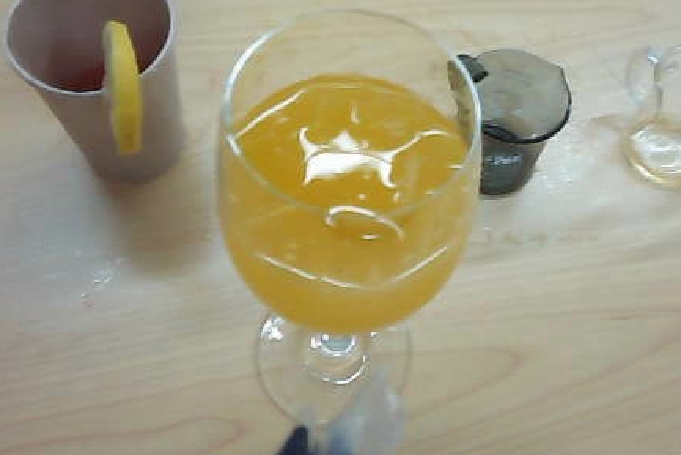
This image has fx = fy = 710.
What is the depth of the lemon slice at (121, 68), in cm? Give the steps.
True span: about 5.3 cm
Edge pixels: (117, 21), (131, 155)
Apparent span = sqrt((131 - 117)^2 + (155 - 21)^2) = 135 px
Distance from the camera = focal length * true span / apparent span = 710 * 5.3 / 135 = 27.9 cm
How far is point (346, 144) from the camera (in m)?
0.200
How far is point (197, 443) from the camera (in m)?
0.318
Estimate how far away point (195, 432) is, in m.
0.320
